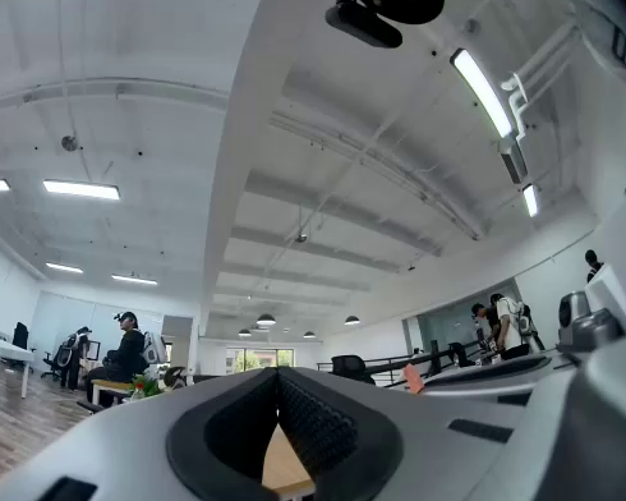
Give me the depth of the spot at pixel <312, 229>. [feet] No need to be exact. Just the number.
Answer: 14
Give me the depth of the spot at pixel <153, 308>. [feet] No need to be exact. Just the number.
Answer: 15
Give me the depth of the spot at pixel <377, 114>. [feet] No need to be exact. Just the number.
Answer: 8
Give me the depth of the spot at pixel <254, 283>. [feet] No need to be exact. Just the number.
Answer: 20
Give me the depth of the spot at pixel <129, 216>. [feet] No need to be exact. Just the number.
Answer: 10
